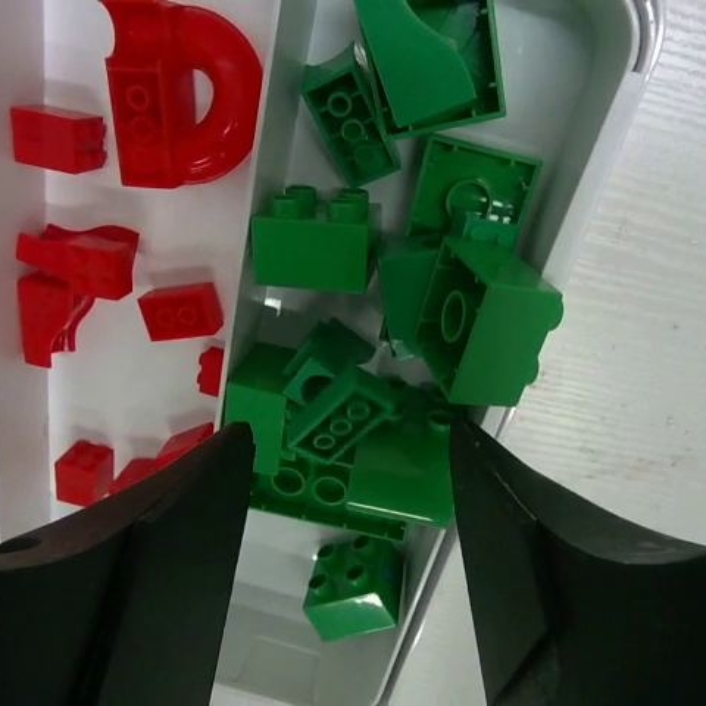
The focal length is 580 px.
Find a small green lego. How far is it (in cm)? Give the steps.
Pixel: (353, 596)
Endpoints: (353, 540), (353, 636)
Span in pixels = 636 - 540 = 96 px
Physical span ≈ 3.5 cm
Distance = focal length · physical span / span in pixels = 580 · 3.5 / 96 = 21.1 cm
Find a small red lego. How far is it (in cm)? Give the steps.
Pixel: (52, 138)
Endpoints: (58, 108), (58, 169)
Span in pixels = 169 - 108 = 61 px
Physical span ≈ 1.8 cm
Distance = focal length · physical span / span in pixels = 580 · 1.8 / 61 = 17.1 cm
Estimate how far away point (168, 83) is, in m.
0.16
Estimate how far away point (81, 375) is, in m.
0.22
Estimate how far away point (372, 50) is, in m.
0.13
